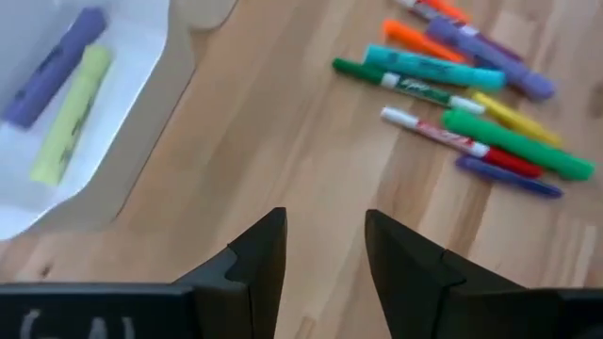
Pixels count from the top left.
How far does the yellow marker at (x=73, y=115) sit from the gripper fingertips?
~25.3 cm.
